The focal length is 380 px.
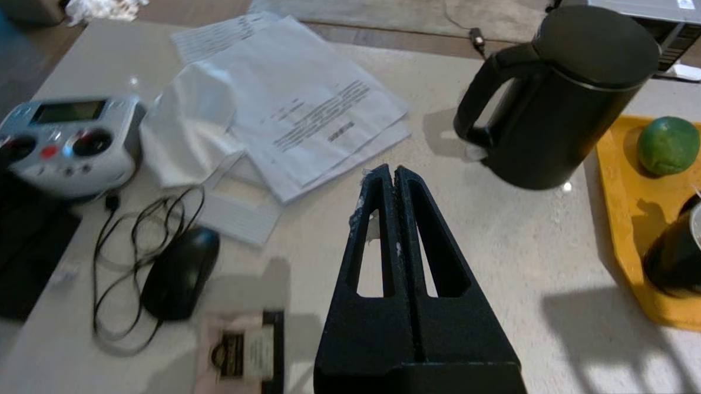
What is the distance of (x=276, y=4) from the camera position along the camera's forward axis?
2.030m

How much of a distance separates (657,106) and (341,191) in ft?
1.677

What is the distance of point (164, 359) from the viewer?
1.372 ft

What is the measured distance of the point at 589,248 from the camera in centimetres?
47.6

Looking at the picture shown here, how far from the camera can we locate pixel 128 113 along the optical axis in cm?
51.4

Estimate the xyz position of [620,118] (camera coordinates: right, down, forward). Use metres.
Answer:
(0.399, -0.116, 0.553)

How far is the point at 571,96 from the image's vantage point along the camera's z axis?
14.90 inches

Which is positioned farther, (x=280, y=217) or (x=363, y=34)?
(x=363, y=34)

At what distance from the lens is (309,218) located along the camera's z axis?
0.500 meters

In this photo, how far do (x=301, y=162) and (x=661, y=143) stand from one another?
0.479 meters

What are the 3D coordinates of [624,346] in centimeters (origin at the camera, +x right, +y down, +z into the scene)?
(30.7, 16.7, 41.7)

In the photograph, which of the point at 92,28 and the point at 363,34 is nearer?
the point at 92,28

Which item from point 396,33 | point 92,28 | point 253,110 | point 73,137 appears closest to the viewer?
point 73,137

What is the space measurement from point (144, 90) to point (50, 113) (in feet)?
0.419

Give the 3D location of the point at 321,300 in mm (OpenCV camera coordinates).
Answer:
(-34, 121, 448)

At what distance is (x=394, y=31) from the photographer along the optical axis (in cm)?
190.3

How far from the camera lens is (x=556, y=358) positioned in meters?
0.412

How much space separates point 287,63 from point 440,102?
254 mm

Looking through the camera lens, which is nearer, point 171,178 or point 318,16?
point 171,178

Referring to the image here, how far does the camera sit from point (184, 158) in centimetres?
51.7

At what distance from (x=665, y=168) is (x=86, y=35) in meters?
0.918

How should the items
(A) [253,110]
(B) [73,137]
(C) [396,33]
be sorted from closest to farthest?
(B) [73,137]
(A) [253,110]
(C) [396,33]

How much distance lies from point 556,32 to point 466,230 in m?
0.246
